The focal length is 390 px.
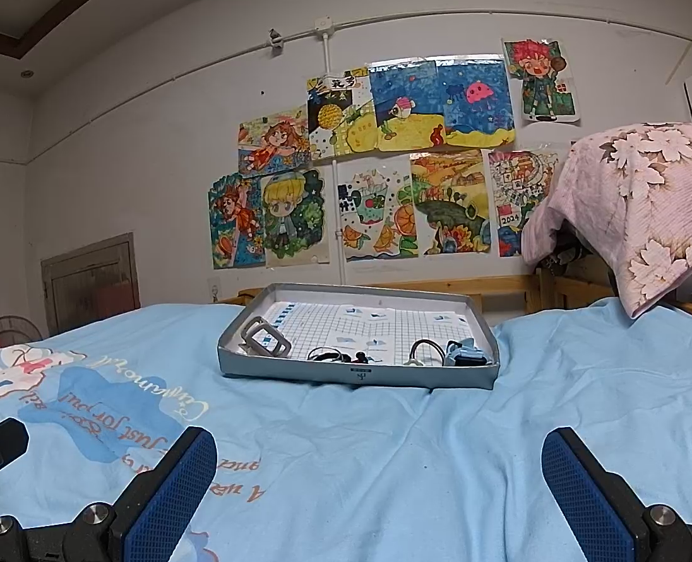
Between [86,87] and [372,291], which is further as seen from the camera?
[86,87]

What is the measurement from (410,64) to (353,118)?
0.308m

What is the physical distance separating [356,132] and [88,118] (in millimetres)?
1632

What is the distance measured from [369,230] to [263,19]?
3.628 ft

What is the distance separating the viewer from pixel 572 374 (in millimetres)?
333

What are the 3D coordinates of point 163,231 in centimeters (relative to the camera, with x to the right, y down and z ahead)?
(-82.5, -23.9, 161.7)

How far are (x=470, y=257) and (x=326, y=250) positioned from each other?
0.517 meters

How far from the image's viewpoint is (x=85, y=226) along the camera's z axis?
1775 mm

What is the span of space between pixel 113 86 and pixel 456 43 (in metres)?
1.763

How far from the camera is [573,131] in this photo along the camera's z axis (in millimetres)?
1160

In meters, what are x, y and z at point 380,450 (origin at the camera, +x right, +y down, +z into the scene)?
(0.027, 0.139, 0.299)

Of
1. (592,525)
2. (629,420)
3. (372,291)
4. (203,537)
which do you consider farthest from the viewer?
(372,291)

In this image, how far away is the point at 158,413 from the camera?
368 millimetres

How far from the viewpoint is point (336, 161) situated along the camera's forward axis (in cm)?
139.2

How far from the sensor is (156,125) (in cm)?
160.3

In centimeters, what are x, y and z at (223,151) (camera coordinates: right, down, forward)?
(-51.4, -54.7, 151.2)

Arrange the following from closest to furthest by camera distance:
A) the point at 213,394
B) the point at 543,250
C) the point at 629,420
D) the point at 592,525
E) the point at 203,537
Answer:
1. the point at 592,525
2. the point at 203,537
3. the point at 629,420
4. the point at 213,394
5. the point at 543,250

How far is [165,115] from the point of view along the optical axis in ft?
5.205

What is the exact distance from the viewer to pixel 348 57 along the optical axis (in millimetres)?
1354

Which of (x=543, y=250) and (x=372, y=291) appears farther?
(x=543, y=250)

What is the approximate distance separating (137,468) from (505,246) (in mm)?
1263

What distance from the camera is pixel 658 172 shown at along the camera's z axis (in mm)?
462

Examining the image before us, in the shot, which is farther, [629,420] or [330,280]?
[330,280]
